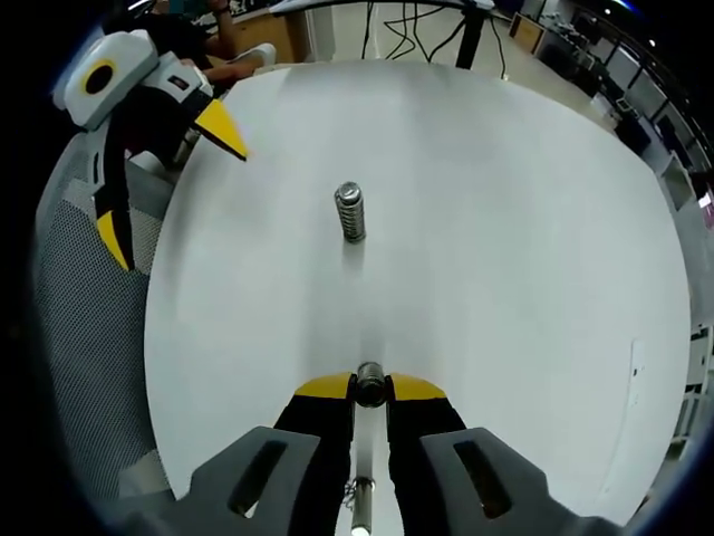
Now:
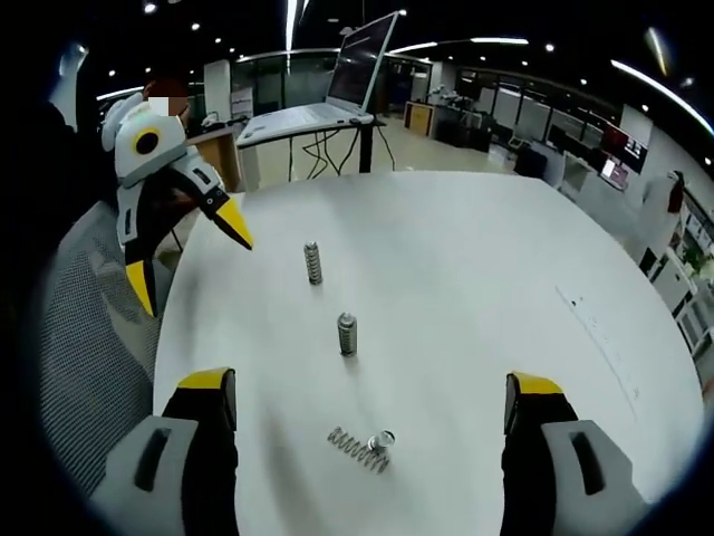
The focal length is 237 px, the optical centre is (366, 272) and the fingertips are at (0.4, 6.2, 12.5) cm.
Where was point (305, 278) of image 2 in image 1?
[337, 231]
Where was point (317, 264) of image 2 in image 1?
[358, 220]
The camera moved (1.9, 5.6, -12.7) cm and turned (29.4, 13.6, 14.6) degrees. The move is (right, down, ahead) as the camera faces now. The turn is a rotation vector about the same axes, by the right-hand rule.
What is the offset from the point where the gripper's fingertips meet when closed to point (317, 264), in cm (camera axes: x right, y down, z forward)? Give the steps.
Match in image 1: (358, 220)
Lens distortion: small
Corrected for the turn = (358, 220) rotated by (-29.4, -13.6, -14.6) degrees = (301, 356)
Disparity in y = 356 - 264 = 92 px
Pixels from centre = 356 - 272 = 84 px
Depth = (focal length * move down - pixels from centre * move ahead) / disparity = (237 * 5.6 - 84 * (-12.7)) / 92 = (1327.2 - (-1066.8)) / 92 = 2394 / 92 = 26.0 cm
Right of the camera = (x - centre x) * depth / focal length = (317 - 366) * 26.0 / 237 = -5.4 cm
Down from the camera = (y - centre y) * depth / focal length = (264 - 272) * 26.0 / 237 = -0.9 cm
Offset = (right, down, depth) - fingertips = (-5.4, -0.9, 26.0) - (0.4, 6.2, 12.5) = (-5.8, -7.1, 13.5) cm
Would closing now pinch that exact spot? no
